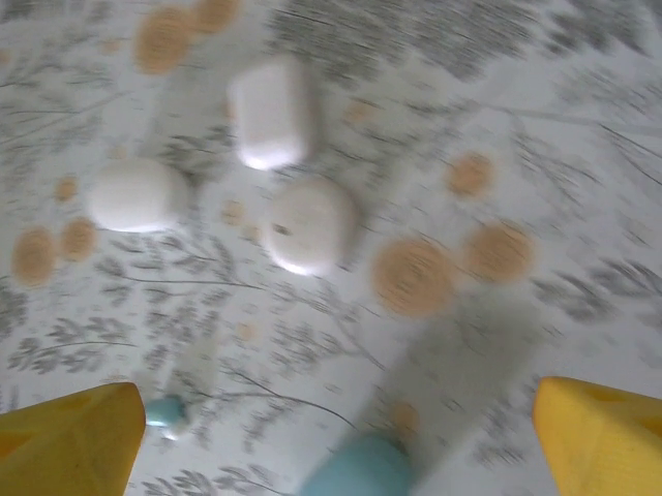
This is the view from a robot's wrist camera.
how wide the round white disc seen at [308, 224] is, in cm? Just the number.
4.6
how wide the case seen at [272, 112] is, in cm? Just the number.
4.8
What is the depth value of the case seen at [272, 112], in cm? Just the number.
20.4
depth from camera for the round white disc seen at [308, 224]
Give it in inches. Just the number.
7.6
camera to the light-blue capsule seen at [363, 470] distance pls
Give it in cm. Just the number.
16.9
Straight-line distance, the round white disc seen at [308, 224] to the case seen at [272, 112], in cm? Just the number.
6.2
